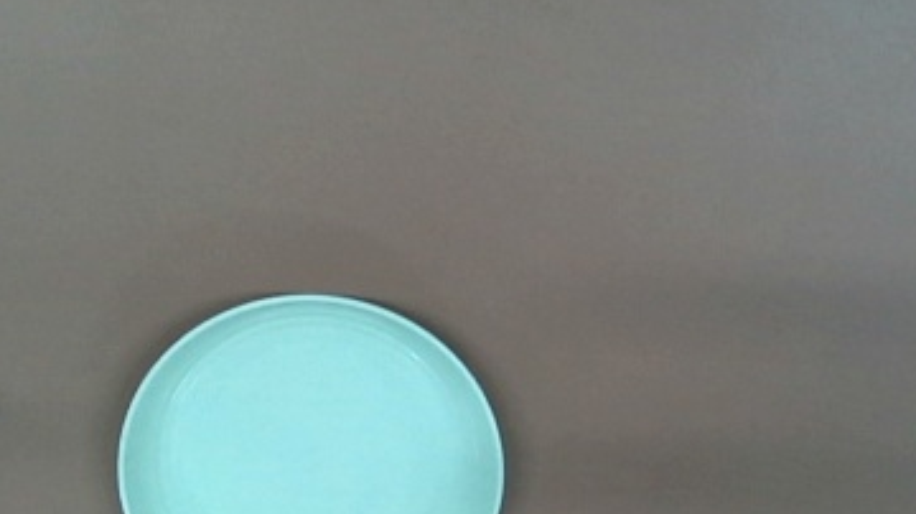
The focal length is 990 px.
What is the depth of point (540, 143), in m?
0.490
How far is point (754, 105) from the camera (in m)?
0.490
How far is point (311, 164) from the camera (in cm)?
48.5
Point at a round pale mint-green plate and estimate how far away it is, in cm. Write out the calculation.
Location: (311, 446)
Opposite edges: (120, 470), (502, 470)
Span in pixels = 502 - 120 = 382 px
Physical span ~ 19.7 cm
Distance = focal length * physical span / span in pixels = 990 * 19.7 / 382 = 51.1 cm
